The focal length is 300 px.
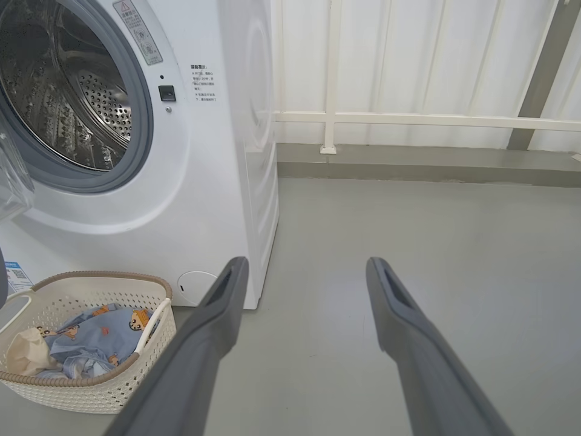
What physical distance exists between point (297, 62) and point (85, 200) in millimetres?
942

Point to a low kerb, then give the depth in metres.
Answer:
(455, 167), 1.198 metres

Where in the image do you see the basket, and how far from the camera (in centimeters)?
(74, 396), 41.6 centimeters

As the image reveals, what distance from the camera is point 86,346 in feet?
1.688

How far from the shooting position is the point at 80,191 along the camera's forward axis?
534 millimetres

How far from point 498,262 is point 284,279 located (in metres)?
0.579

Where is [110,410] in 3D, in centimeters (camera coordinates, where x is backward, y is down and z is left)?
(-44.9, 29.2, 27.4)

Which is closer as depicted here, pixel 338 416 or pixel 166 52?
pixel 166 52

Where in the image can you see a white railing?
[455,121]

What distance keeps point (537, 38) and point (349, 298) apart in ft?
4.099

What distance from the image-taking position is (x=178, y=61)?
386 mm

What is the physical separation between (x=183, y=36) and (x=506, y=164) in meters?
1.328

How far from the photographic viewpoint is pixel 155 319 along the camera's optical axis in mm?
481

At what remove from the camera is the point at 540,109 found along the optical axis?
122.5 cm

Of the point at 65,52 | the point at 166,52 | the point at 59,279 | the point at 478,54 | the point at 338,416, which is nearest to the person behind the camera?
the point at 166,52

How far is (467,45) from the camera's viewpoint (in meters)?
1.097

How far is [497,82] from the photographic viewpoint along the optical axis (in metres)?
1.173

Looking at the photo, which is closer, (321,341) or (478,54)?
(321,341)

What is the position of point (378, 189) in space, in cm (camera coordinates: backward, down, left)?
(-117.1, -11.1, -34.2)

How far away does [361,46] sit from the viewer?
114.4 cm
